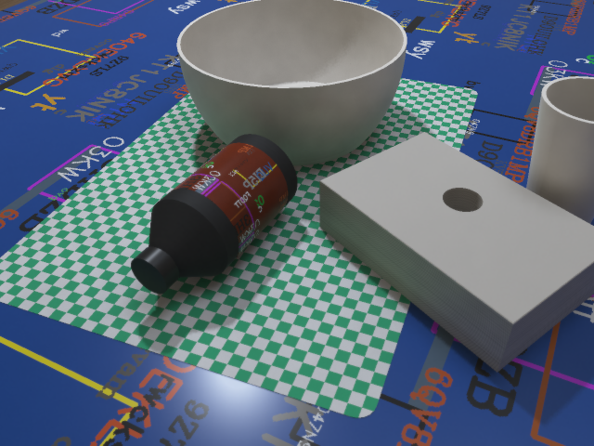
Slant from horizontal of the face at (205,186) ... 6 deg
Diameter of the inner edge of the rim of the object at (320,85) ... 0.206m
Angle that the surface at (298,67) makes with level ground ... 63 deg
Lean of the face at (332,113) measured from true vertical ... 8 deg
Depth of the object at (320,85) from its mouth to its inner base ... 0.085m
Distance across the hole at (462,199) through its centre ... 0.029m
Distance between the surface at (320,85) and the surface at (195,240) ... 0.166m
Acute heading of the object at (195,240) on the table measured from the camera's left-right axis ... 60 deg
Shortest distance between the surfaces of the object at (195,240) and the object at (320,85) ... 0.026m
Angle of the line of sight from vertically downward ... 50 deg
